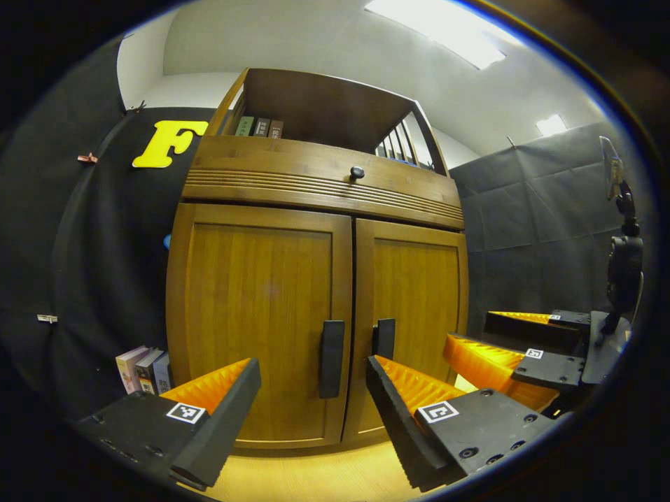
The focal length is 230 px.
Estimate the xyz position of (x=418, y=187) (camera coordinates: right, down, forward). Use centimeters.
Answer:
(17.5, -14.7, 42.6)

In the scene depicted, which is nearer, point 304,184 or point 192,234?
point 192,234

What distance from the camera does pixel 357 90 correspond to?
0.574 meters

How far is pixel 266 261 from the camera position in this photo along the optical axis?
307mm

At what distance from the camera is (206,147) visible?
1.003 ft

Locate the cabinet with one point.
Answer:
(320, 180)

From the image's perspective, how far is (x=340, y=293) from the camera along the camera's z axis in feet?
1.096

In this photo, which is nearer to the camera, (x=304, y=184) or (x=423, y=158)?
(x=304, y=184)

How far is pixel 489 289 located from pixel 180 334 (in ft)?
4.480

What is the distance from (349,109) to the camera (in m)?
0.674

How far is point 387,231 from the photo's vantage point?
0.378 meters

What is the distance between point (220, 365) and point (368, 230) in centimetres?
33.4

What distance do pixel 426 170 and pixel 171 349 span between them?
0.610 metres

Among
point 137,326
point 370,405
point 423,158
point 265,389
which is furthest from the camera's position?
point 423,158

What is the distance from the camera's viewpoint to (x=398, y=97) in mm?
595

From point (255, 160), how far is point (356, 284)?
285 millimetres

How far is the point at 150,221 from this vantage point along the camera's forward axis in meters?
0.582

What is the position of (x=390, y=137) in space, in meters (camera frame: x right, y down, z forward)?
(0.249, -0.548, 0.826)
